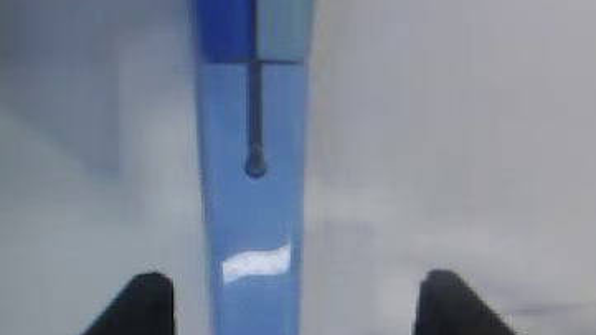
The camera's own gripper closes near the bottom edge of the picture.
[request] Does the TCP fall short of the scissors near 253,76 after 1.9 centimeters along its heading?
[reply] yes
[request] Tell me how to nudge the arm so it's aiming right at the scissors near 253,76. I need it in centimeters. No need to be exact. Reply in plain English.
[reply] Needs 1 centimeter to the left and 3 centimeters up to point at the scissors near 253,76.
